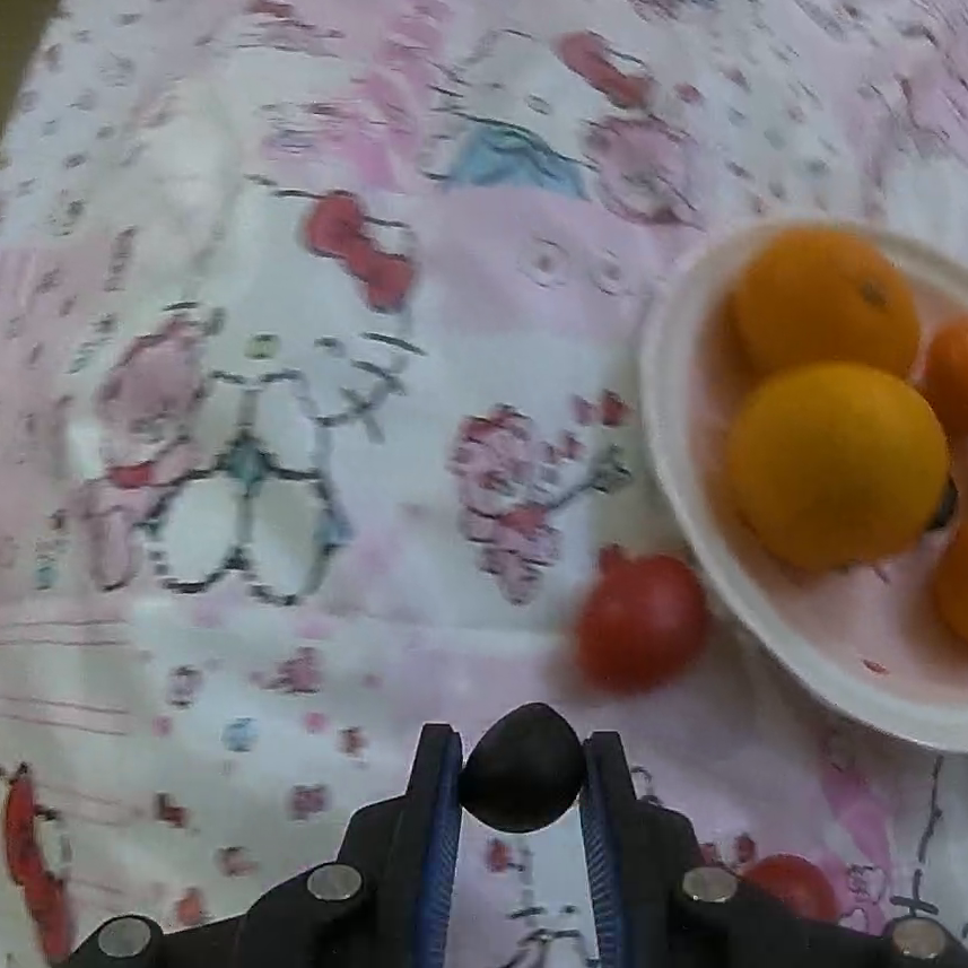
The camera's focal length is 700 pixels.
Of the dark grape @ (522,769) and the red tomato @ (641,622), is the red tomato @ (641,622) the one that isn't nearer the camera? Yes
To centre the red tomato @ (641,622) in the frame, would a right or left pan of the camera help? Right
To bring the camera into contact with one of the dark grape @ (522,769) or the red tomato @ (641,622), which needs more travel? The red tomato
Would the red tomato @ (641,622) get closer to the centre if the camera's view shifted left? No
